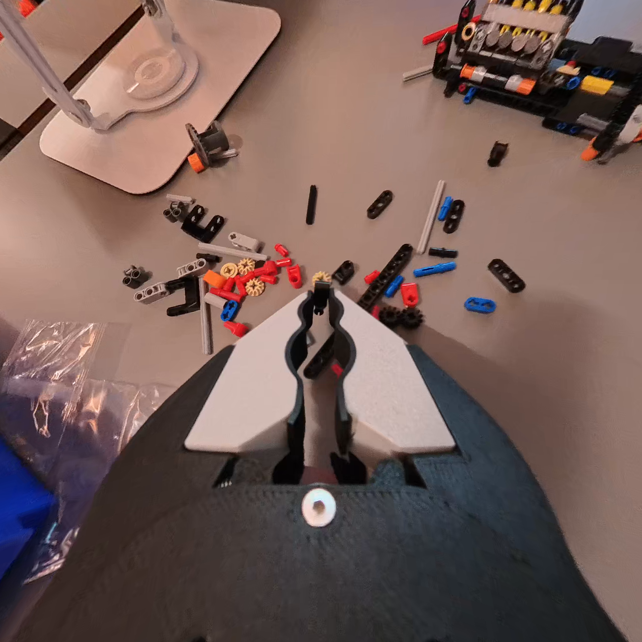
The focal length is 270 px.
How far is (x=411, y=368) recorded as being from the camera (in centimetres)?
8.5

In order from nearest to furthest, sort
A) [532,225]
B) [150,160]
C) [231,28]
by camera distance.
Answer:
[532,225] → [150,160] → [231,28]

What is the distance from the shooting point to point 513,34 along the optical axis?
7.17 inches

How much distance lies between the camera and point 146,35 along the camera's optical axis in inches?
10.96

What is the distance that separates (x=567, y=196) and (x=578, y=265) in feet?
0.15

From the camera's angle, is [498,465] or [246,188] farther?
[246,188]

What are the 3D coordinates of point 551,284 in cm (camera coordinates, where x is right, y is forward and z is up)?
(13.3, 15.6, 2.1)

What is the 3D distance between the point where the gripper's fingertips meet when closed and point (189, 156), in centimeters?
17.2

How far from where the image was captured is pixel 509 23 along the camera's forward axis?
18.0 centimetres

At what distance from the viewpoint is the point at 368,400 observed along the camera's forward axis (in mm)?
75

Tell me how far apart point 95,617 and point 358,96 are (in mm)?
293

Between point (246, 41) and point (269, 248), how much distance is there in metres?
0.22

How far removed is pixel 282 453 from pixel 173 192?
0.23 m

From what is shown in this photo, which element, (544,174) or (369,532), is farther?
(544,174)

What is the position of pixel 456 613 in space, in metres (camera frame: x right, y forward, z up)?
(0.019, 0.038, -0.041)

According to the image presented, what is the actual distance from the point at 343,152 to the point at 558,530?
0.752 feet

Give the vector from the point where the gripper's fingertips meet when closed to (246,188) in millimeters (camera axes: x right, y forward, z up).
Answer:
(-58, 58, 88)

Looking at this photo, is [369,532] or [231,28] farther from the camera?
[231,28]

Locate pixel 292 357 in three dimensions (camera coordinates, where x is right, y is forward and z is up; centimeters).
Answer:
(-1.0, 9.6, -1.3)

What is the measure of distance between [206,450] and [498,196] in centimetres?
21.3

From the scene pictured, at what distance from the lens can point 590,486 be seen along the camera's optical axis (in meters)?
0.13

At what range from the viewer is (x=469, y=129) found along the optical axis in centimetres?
19.3

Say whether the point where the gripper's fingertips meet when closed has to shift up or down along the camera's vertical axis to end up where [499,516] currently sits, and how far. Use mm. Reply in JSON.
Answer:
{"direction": "down", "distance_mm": 53}

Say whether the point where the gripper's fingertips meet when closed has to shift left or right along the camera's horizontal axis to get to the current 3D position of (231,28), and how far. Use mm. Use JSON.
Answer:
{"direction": "left", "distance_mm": 87}

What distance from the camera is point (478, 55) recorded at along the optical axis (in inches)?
7.02

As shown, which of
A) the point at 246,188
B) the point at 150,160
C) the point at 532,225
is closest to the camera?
the point at 532,225

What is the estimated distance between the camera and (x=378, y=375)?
3.24 inches
